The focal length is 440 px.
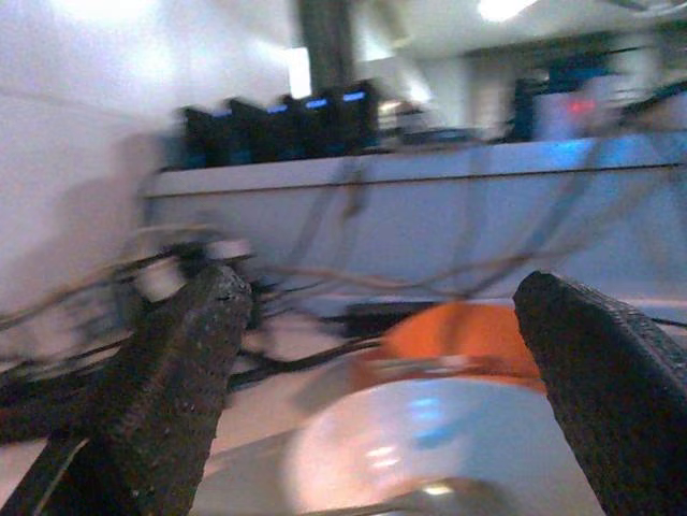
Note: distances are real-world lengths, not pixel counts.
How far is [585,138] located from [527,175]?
0.240 ft

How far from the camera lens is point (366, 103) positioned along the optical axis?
1.947 feet

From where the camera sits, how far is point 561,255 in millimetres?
511

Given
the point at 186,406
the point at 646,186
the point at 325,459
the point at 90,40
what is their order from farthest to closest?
1. the point at 90,40
2. the point at 646,186
3. the point at 325,459
4. the point at 186,406

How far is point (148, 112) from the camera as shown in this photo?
0.69m

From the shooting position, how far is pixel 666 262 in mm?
481

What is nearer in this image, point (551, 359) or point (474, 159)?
point (551, 359)

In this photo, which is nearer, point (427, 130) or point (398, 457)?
point (398, 457)

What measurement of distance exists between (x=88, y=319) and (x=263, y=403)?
0.32m

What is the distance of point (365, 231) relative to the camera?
578 mm

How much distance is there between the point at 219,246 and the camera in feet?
1.90

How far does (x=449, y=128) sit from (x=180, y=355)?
1.554ft

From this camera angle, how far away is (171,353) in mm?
68

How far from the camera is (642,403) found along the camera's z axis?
0.06m

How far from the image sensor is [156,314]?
79 millimetres

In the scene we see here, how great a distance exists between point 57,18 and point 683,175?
0.77 m

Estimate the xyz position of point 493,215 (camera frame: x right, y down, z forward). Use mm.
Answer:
(179, -56, 522)

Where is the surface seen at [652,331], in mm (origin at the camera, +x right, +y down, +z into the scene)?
(51, 11, 70)

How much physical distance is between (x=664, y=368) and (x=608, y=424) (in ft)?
0.04

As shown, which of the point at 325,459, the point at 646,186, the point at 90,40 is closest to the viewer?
the point at 325,459

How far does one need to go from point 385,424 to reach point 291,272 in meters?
0.38

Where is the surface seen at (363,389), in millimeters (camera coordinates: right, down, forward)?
(12, 84, 284)

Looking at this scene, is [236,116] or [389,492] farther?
[236,116]
